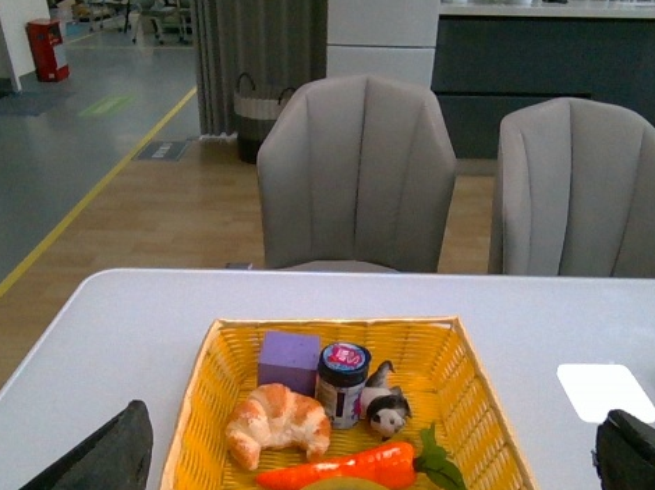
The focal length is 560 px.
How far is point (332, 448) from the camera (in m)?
0.527
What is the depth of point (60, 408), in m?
0.595
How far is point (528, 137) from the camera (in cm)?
111.9
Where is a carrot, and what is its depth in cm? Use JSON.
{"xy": [392, 464], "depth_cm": 47.1}
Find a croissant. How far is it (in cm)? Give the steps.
Position in the image: (278, 418)
Endpoints: (226, 432), (327, 416)
Size in the image = sqrt((327 - 226)^2 + (432 - 416)^2) = 102 px
Real size: about 9.3 cm
Depth = focal length * real size / size in the image = 560 * 9.3 / 102 = 51.1 cm
